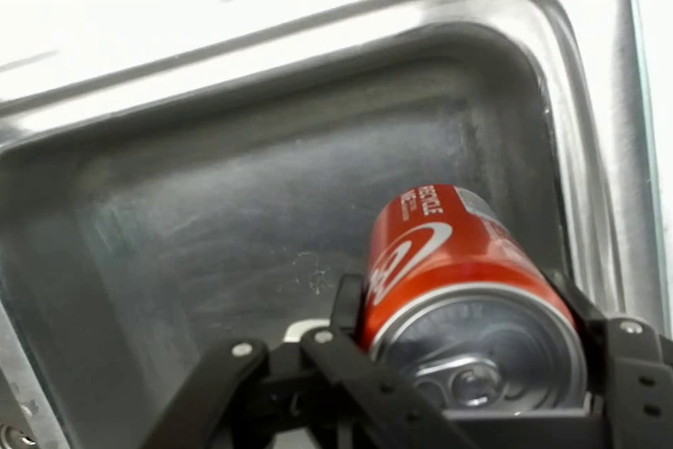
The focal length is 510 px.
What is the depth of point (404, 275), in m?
0.14
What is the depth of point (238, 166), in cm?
42.3
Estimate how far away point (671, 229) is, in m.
0.29
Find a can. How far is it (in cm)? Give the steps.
Pixel: (467, 324)
Edge pixels: (366, 292), (563, 302)
Size in the image = sqrt((563 - 366)**2 + (302 - 292)**2) = 197 px
Physical size ~ 5.4 cm
Distance from the camera = focal length * physical size / size in the image = 510 * 5.4 / 197 = 14.0 cm
